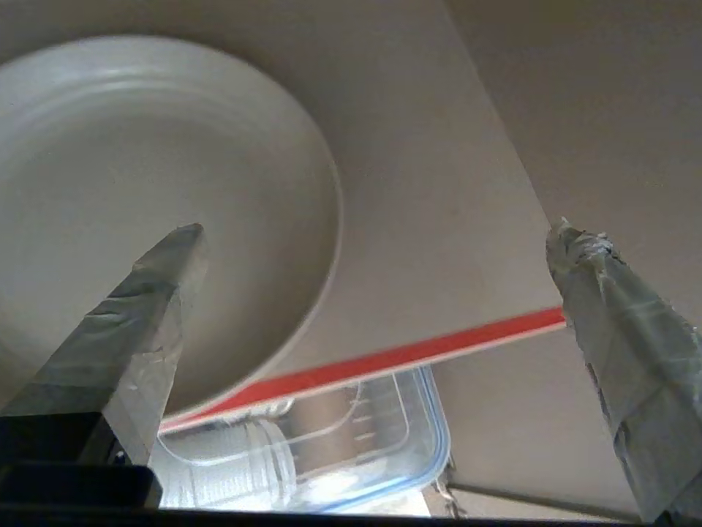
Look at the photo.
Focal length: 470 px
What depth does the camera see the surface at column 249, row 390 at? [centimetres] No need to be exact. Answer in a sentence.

Relative to the camera, the surface at column 249, row 390 sits at a depth of 22 cm.

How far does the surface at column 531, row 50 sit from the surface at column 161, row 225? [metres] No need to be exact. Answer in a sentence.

A string stretched from the surface at column 161, row 225 to the surface at column 531, row 50 would measure 0.21 m.

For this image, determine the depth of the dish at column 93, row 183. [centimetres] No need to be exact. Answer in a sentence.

Along the camera's viewing axis, the dish at column 93, row 183 is 24 cm out.

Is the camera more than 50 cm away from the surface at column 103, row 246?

No

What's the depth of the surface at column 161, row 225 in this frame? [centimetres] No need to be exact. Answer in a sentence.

From where the picture was taken, the surface at column 161, row 225 is about 24 cm away.

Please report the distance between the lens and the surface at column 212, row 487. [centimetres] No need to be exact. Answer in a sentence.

Along the camera's viewing axis, the surface at column 212, row 487 is 38 cm out.

